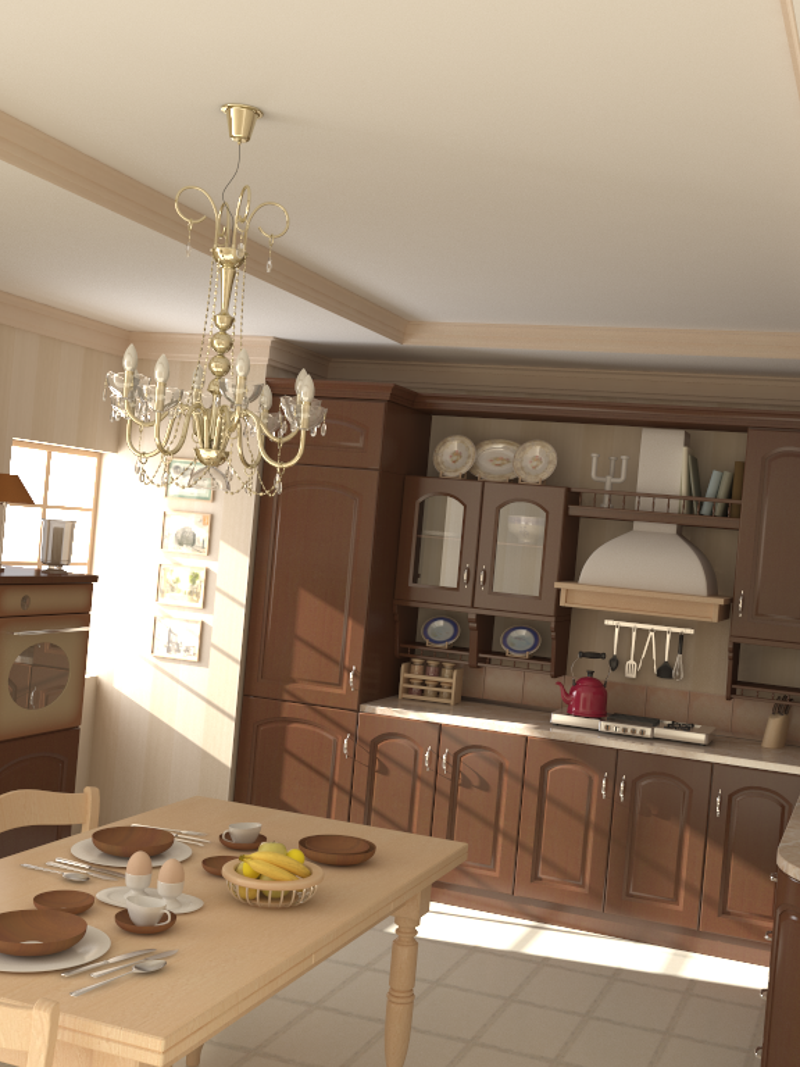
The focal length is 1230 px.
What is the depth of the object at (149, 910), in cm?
258.0
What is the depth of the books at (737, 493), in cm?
558.8
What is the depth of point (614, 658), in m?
5.840
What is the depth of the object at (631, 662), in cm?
582.4
